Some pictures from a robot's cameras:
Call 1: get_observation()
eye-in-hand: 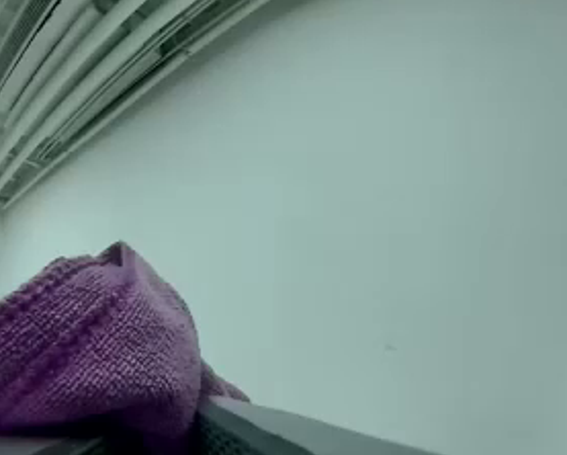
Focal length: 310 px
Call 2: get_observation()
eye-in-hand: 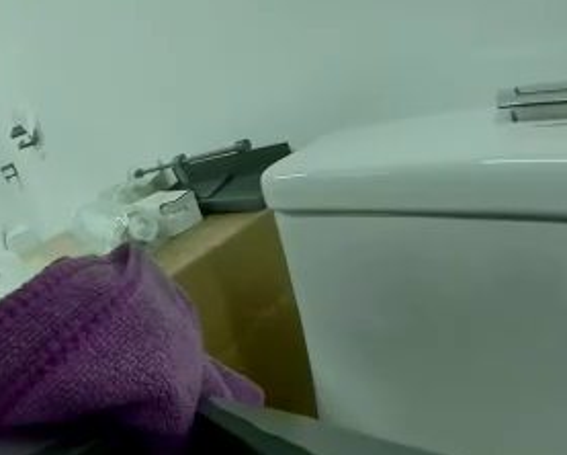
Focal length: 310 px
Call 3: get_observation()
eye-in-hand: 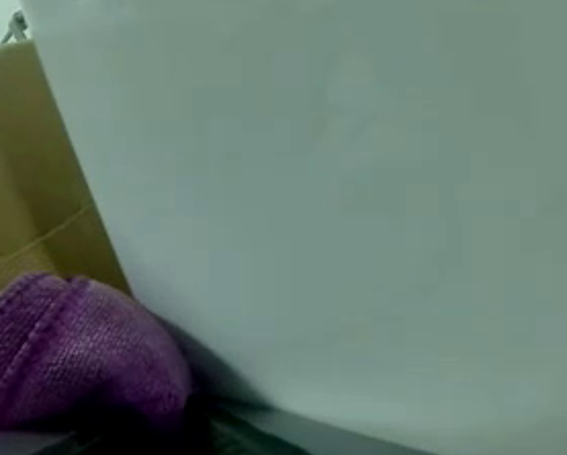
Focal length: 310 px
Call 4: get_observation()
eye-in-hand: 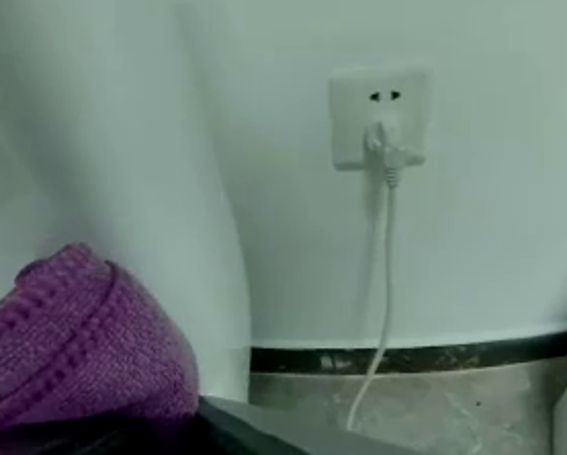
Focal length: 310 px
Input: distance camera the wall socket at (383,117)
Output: 27.3 cm
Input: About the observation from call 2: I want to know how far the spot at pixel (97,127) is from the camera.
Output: 69.3 cm
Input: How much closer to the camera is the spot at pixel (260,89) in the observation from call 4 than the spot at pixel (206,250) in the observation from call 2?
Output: 4.5 cm
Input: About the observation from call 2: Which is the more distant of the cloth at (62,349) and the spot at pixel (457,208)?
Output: the spot at pixel (457,208)
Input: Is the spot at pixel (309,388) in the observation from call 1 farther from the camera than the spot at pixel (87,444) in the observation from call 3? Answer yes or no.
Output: yes
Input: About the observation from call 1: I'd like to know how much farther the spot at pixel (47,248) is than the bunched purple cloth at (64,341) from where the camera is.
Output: 177.1 cm
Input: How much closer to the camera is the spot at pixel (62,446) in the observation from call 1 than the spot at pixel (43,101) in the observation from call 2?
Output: 76.6 cm
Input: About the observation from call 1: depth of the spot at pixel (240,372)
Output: 100.6 cm
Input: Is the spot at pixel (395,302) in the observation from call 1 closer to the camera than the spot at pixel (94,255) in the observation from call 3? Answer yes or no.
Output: no
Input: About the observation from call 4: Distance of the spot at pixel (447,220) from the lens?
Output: 34.6 cm
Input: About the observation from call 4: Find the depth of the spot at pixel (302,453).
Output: 6.6 cm
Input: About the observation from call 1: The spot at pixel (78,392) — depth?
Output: 6.2 cm
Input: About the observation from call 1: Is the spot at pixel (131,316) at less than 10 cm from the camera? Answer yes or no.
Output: yes
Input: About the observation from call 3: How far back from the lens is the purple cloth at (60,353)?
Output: 6.4 cm
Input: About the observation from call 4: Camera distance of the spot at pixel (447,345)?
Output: 49.0 cm
